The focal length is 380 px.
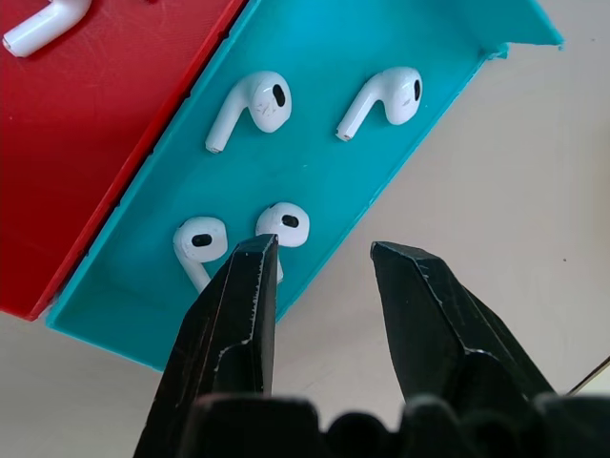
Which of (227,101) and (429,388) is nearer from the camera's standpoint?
(429,388)

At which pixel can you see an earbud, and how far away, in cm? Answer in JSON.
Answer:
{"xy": [283, 223], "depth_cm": 12.9}

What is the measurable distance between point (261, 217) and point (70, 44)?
7.4 centimetres

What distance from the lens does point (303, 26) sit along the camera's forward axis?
4.49 inches

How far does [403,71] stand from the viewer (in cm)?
11.9

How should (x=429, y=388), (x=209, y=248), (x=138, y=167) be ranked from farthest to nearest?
(x=209, y=248), (x=138, y=167), (x=429, y=388)

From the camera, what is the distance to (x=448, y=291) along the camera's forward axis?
0.234ft

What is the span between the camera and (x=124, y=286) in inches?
5.01

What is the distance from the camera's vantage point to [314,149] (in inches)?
5.04

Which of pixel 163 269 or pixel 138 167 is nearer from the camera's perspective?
pixel 138 167

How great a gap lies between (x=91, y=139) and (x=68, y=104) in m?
0.011

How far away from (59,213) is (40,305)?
0.029m

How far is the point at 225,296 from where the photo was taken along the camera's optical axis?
70 mm

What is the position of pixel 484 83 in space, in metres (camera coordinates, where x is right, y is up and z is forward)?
(0.066, 0.052, 0.134)

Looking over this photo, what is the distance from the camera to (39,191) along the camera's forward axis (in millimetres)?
112

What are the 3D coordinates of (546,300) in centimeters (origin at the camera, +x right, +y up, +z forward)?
(11.6, -3.4, 17.7)

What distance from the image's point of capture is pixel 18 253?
107 millimetres

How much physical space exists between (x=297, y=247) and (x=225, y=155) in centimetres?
4.2
